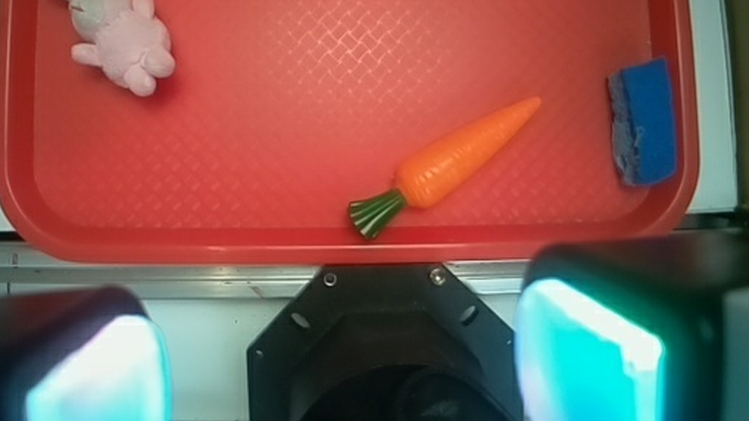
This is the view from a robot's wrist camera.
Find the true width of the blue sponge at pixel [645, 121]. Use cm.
Roughly 3.3cm.
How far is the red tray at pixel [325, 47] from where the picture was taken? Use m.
Roughly 0.280m.
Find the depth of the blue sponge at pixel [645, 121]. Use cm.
Roughly 26.2cm.
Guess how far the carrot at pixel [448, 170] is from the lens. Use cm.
Roughly 26.3cm.
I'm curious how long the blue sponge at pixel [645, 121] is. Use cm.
Roughly 6.7cm.
